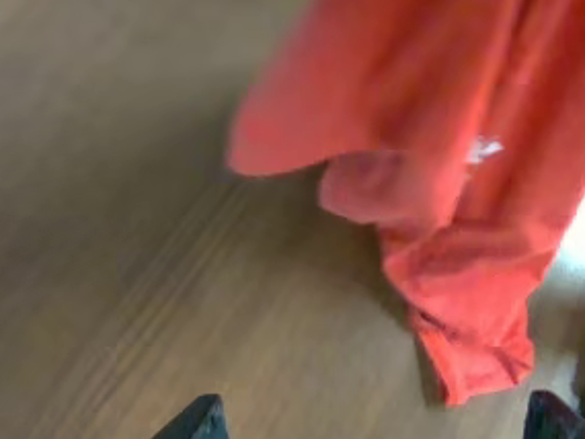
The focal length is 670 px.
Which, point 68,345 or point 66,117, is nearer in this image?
point 68,345

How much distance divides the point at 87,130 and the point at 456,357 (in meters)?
0.354

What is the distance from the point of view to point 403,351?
520mm

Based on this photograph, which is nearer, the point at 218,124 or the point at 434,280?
the point at 434,280

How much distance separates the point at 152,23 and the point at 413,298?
13.25 inches

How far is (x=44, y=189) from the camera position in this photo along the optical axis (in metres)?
0.561

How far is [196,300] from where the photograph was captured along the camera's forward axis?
1.749 feet

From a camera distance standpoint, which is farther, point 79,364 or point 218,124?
point 218,124

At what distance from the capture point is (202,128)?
0.579 meters

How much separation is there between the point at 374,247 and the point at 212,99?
19.1 cm

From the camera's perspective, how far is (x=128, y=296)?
1.753 ft

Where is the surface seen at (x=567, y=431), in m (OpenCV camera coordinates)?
(0.033, 0.026, 0.078)

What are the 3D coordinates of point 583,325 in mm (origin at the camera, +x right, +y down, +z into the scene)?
(240, 88, 527)

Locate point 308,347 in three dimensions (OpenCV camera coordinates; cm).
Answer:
(1.4, 9.8, 52.1)

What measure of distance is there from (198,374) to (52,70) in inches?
11.37

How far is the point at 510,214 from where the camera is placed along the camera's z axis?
0.394 metres

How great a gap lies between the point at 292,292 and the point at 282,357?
5.1cm

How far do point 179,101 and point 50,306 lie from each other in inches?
7.68

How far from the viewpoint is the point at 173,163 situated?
56.9 cm

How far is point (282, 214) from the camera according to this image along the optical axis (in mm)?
555

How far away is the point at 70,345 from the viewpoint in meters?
0.523
